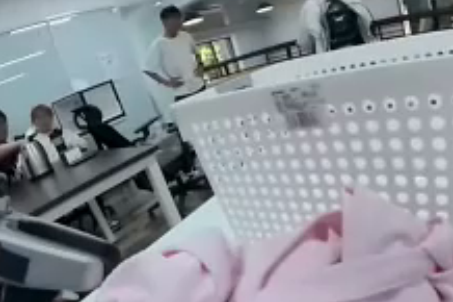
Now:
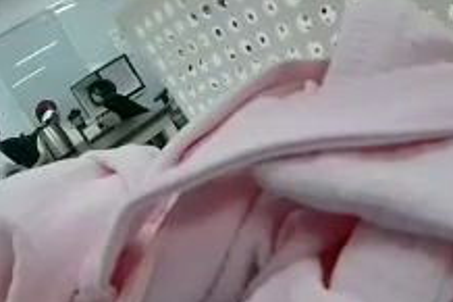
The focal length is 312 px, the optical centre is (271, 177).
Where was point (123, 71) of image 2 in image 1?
[107, 97]
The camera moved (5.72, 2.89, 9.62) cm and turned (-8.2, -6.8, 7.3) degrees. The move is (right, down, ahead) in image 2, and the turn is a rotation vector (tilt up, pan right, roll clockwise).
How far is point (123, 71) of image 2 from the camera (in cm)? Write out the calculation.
Match in image 1: (107, 97)
Lens distortion: too large to triangulate
Depth by eye ≈ 328.4 cm
